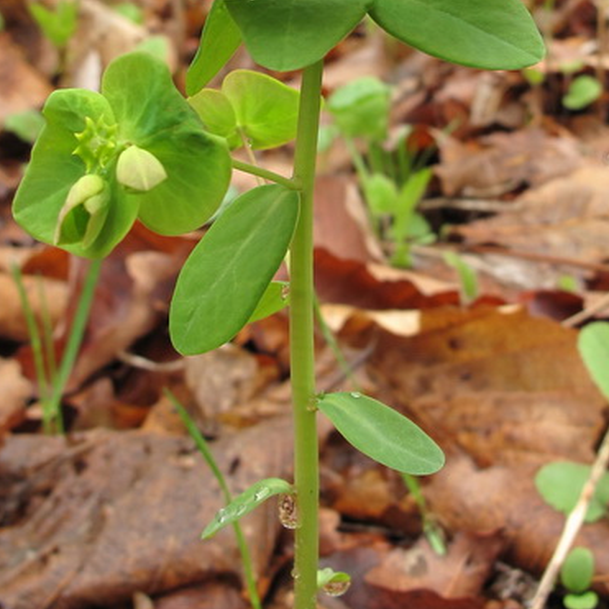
Query: Distance of the plant leaf at pixel 447,2 from the lens?
Result: Somewhere near 25.9 cm.
Query: Distance of the thin stick at pixel 552,565 from the lens?
Result: Somewhere near 36.2 cm.
Query: Distance of the green seedling at pixel 286,12 from the lens?
Result: Somewhere near 25.4 cm.
Query: Distance of the green flower cluster at pixel 120,161 from the lens?
Result: Somewhere near 25.4 cm.
Query: Distance of point 92,590 from the lens?
Result: Somewhere near 37.9 cm.
